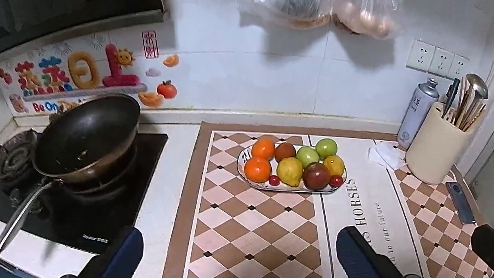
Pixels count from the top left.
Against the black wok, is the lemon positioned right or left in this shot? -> right
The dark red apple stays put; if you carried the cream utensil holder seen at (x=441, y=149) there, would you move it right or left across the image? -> left
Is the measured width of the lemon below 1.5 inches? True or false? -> False
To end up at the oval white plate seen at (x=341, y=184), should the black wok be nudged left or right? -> right
